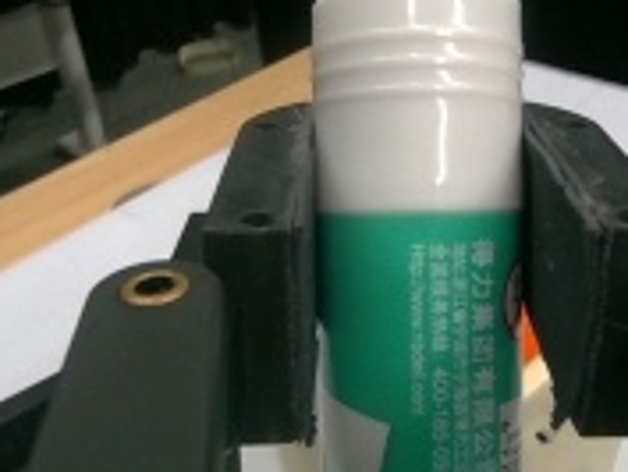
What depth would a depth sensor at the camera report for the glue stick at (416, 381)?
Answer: about 9 cm
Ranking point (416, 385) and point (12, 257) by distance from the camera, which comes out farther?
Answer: point (12, 257)
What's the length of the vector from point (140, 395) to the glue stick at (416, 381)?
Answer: about 4 cm
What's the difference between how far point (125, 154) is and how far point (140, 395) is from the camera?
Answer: about 44 cm
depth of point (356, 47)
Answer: about 10 cm
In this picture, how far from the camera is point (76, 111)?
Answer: about 180 cm
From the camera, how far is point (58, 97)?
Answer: about 214 cm
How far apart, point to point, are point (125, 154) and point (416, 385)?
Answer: about 44 cm
